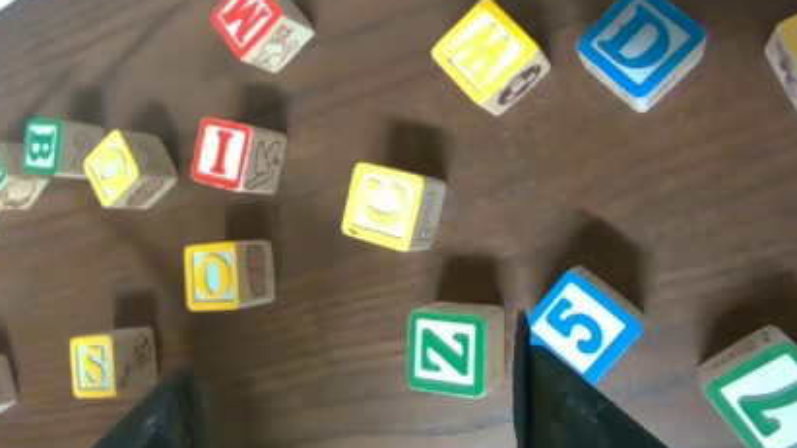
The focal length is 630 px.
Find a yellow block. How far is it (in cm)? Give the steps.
Position in the image: (214, 278)
Opposite edges: (210, 245), (214, 309)
Span in the image = sqrt((214 - 210)^2 + (309 - 245)^2) = 64 px
Actual span ≈ 2.9 cm
Distance from the camera = focal length * actual span / span in the image = 630 * 2.9 / 64 = 28.5 cm
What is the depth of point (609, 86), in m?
0.231
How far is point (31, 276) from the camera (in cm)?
38.4
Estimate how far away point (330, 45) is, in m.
0.301
